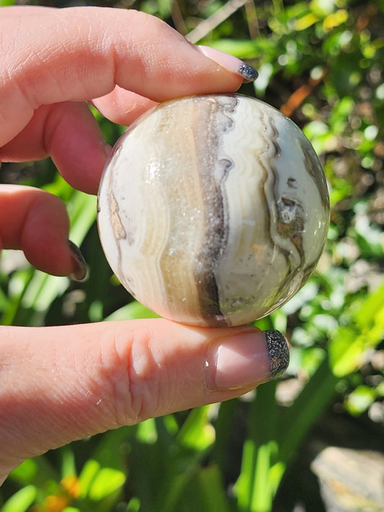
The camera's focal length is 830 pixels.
### I'm about to grab the zebra calcite sphere at (212, 209). How wide is it, in inches?
2.0 in

### How far does the zebra calcite sphere at (212, 209) lie from the point of view of this shot, in inches?
6.8 in

